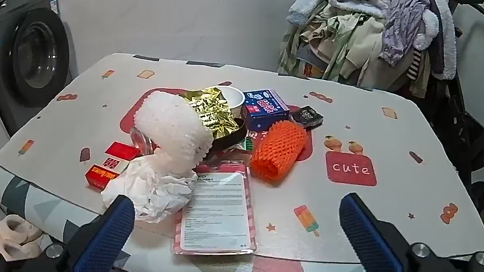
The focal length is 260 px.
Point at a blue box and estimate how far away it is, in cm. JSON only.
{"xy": [264, 108], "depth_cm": 48.7}
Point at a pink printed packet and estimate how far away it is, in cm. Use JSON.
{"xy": [217, 214], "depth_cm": 33.2}
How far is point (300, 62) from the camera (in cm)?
115.1
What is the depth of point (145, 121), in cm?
35.5
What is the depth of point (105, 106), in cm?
52.5
